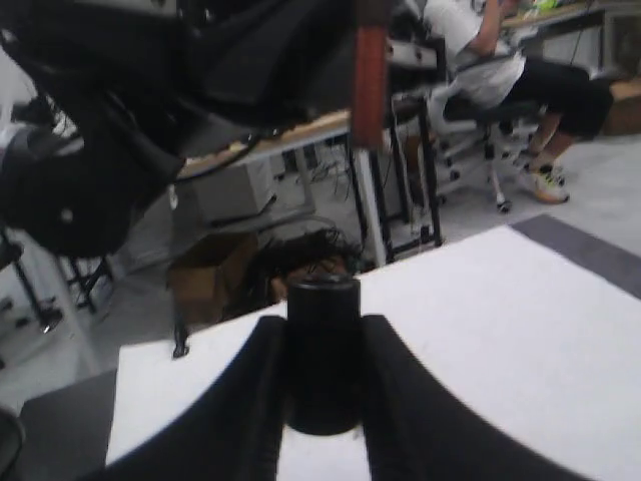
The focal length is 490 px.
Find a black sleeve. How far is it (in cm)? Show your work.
Location: (323, 371)
Edge pixels: (325, 275), (325, 435)
Apparent size = 435 - 275 = 160 px
Actual size: about 3.4 cm
Depth = focal length * actual size / apparent size = 490 * 3.4 / 160 = 10.4 cm
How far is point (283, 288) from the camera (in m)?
1.896
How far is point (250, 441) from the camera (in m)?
0.070
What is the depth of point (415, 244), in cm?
230.1
